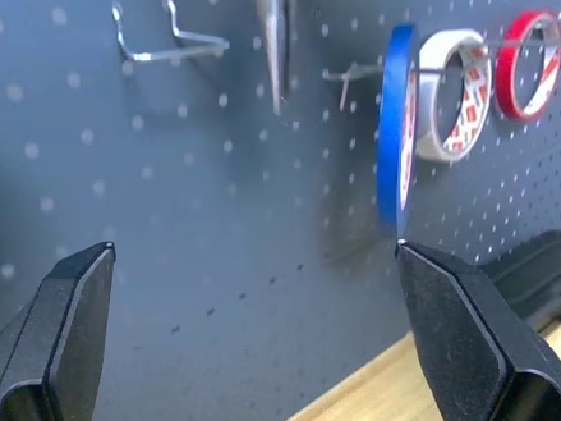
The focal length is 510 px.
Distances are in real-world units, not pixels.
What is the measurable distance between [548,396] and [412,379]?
14.00 inches

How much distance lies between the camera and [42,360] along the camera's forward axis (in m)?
0.08

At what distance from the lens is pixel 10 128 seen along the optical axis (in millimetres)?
188

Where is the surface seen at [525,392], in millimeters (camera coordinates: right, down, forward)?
(40, 30, 83)

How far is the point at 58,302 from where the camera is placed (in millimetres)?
90

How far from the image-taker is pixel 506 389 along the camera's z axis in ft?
0.27

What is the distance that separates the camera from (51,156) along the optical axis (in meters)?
0.20

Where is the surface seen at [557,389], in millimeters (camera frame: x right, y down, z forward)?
(42, 27, 78)

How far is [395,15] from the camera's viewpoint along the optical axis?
0.31 metres

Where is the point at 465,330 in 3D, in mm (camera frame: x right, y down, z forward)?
(35, 23, 95)

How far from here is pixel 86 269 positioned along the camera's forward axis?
0.335ft

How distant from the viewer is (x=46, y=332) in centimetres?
8.3

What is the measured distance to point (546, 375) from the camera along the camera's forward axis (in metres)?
0.08
